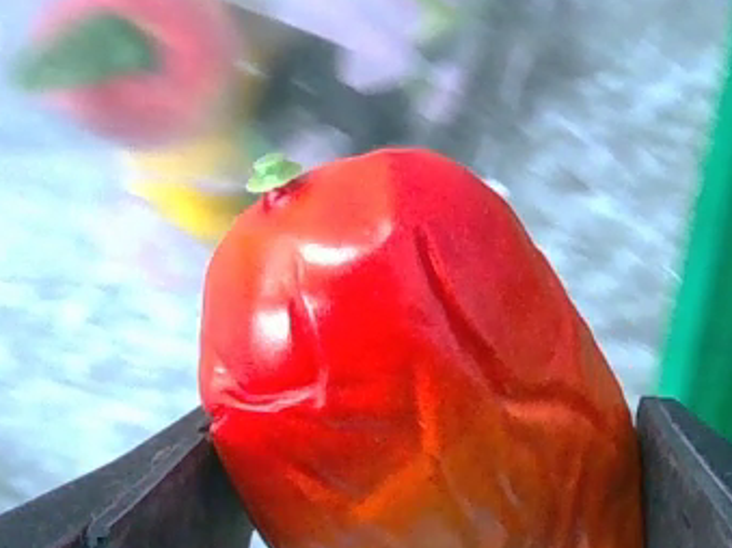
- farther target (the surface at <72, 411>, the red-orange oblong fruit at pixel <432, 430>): The surface at <72, 411>
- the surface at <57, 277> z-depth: 52.1 centimetres
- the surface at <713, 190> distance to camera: 29.9 centimetres
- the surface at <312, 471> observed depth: 11.4 centimetres
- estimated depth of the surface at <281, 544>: 12.3 centimetres
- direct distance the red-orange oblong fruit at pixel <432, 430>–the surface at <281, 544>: 2.8 centimetres
